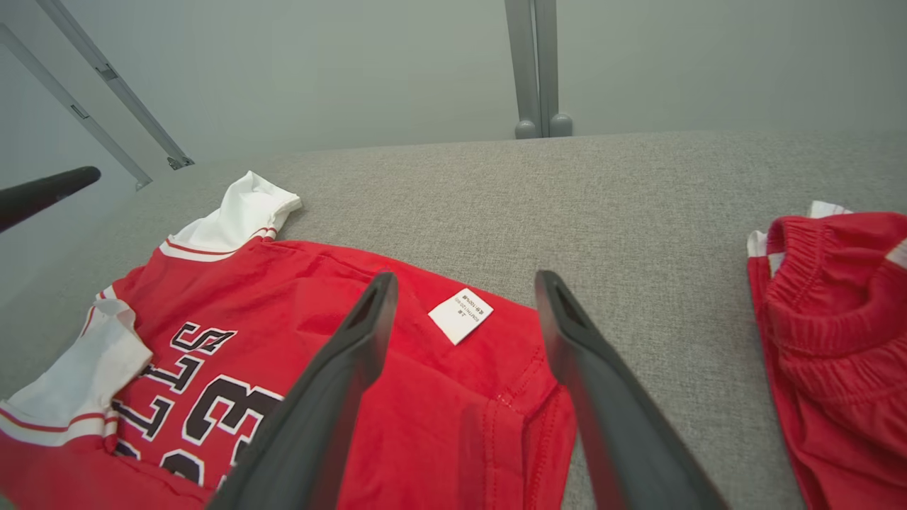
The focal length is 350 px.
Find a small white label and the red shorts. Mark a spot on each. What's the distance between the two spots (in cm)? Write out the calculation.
Small white label: pixel (461, 315), depth ≈ 19.8 cm
Red shorts: pixel (835, 319), depth ≈ 13.1 cm
Gap across the image ≈ 14.8 cm
Depth gap = 19.8 − 13.1 = 6.7 cm
Distance = √(gap across the image² + depth gap²) = √(14.8² + 6.7²) = 16.2 cm
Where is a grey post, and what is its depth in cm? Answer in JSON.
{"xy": [548, 64], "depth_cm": 51.7}
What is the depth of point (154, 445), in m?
0.197
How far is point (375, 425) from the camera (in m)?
0.171
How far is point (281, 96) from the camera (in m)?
0.673
